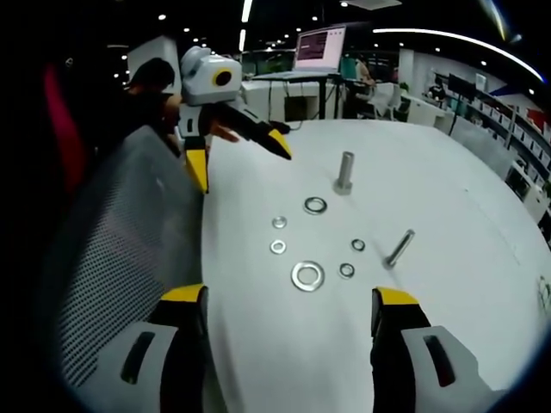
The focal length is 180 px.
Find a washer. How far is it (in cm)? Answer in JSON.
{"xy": [306, 264], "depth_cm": 20.0}
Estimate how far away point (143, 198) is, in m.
0.186
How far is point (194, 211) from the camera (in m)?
0.284
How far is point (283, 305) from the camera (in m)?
0.166
